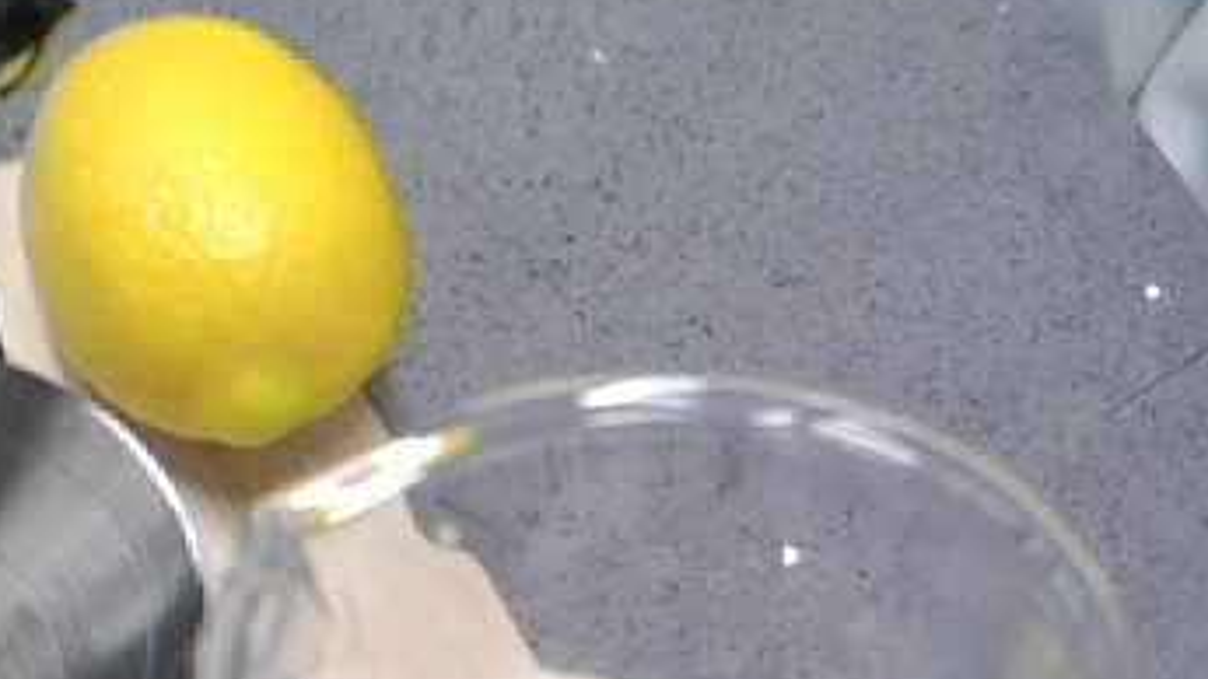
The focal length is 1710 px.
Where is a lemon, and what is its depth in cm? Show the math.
Location: (211, 222)
Endpoints: (142, 22), (279, 434)
Size in the image = √((279 - 142)² + (434 - 22)²) = 434 px
Physical size ≈ 7.7 cm
Distance = focal length × physical size / size in the image = 1710 × 7.7 / 434 = 30.3 cm
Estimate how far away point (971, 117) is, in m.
0.533
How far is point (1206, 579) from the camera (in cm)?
49.4
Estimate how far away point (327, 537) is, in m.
0.112
